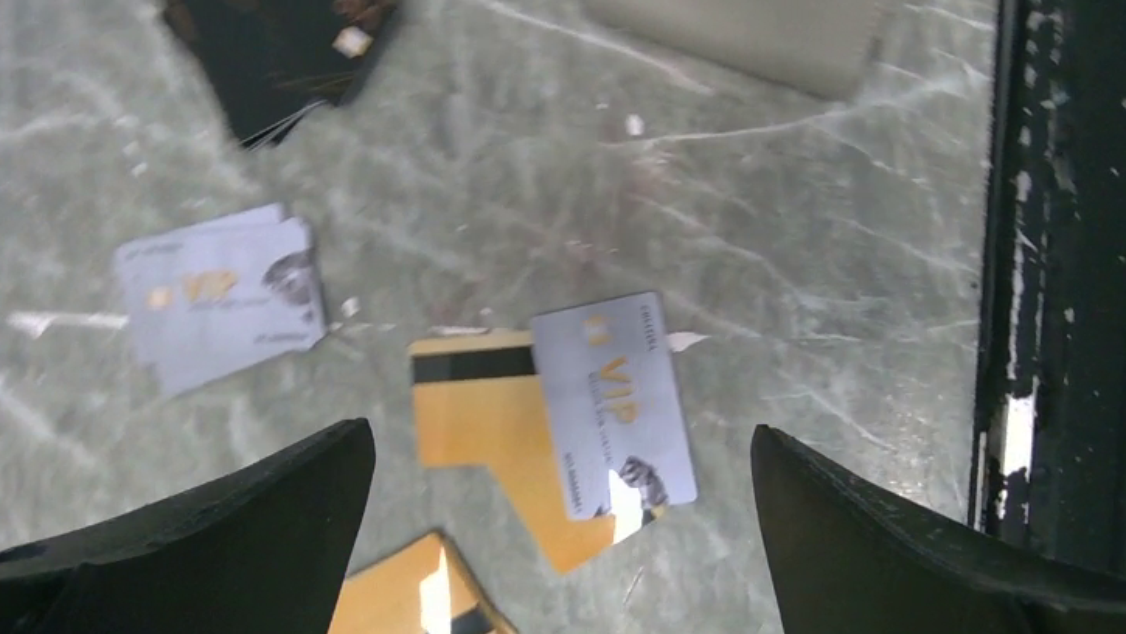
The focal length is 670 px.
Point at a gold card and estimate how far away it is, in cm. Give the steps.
Location: (476, 435)
Edges: (446, 337), (555, 569)
Apparent span = √((555 - 446)² + (569 - 337)²) = 256 px
Physical span ≈ 10.8 cm
Depth = focal length · physical span / apparent span = 670 · 10.8 / 256 = 28.3 cm
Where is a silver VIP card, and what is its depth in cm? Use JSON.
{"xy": [615, 401], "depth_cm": 27.3}
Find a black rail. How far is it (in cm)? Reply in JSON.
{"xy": [1095, 296], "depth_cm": 24.5}
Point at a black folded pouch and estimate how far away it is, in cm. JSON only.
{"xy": [280, 48], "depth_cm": 28.5}
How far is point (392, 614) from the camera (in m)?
0.287
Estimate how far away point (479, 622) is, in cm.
28.1
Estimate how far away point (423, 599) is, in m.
0.285
